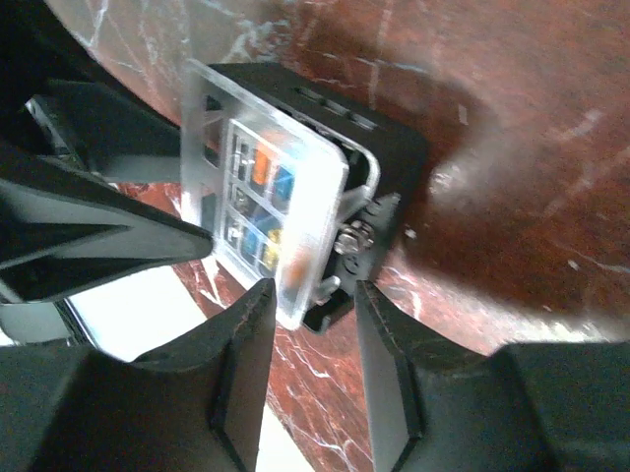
Input: please estimate depth for point (323, 228)
In cm, please. Say it as you would aloud.
Output: thirteen centimetres
Input: Out of point (323, 444) and point (556, 297), which one is the farther away?
Output: point (323, 444)
Input: What is the direct line distance between point (247, 19) and point (271, 135), in cm? Say it as you would aloud.
Output: seven centimetres
Input: I need to know: is point (517, 284) nearer the camera than point (237, 66) is? Return a boolean.
Output: true
